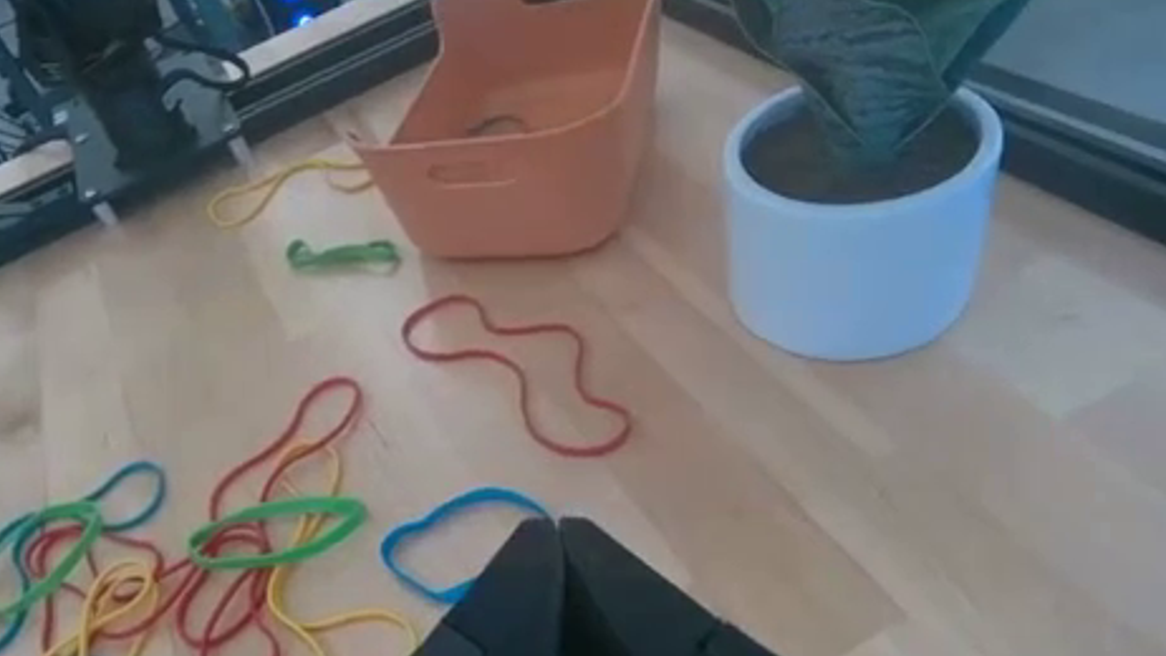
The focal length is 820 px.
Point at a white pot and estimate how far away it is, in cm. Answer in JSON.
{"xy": [851, 271], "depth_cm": 30.6}
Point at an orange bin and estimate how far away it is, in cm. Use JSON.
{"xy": [511, 157], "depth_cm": 37.3}
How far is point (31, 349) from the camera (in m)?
0.505
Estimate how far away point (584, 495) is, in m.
0.324
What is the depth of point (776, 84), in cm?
48.3
